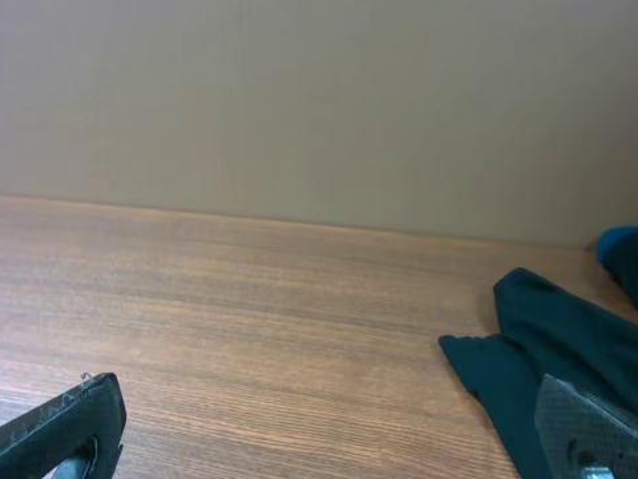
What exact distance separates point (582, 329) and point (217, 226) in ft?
1.552

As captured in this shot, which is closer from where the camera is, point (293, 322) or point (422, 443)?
point (422, 443)

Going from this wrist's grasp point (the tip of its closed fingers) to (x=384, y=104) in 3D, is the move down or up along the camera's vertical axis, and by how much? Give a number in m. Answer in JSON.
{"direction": "up", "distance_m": 0.207}

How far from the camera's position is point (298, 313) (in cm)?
44.3

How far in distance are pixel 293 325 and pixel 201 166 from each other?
321mm

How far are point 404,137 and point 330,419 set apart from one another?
1.225 feet

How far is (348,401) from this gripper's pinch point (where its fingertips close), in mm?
261

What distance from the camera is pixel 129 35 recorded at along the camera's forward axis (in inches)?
22.48

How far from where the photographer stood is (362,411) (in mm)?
328

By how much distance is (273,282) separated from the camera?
0.497 m

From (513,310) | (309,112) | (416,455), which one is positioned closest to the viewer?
(416,455)

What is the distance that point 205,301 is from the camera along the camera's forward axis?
0.460 meters

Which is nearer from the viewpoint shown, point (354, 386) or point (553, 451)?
point (553, 451)

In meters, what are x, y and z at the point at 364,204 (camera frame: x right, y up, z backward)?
(0.066, 0.050, -0.614)

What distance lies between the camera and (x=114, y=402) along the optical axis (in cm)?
9.2

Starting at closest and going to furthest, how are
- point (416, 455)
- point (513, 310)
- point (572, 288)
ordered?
point (416, 455) < point (513, 310) < point (572, 288)

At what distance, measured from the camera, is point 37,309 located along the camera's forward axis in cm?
44.6

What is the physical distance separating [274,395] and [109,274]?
278mm

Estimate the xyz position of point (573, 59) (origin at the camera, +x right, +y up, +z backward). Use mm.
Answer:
(294, 208, -479)

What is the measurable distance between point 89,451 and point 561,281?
535 mm

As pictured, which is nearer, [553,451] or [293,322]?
[553,451]

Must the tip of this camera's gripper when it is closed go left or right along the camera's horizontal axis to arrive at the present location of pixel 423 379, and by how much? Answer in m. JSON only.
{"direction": "right", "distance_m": 0.084}

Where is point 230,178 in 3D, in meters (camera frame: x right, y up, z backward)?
(-0.128, 0.088, -0.637)

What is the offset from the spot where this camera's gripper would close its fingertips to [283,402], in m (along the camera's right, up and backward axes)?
(-0.031, -0.092, -0.242)

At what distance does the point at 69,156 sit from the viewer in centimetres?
67.5

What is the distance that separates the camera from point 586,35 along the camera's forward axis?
466 mm

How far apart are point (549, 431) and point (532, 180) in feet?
1.742
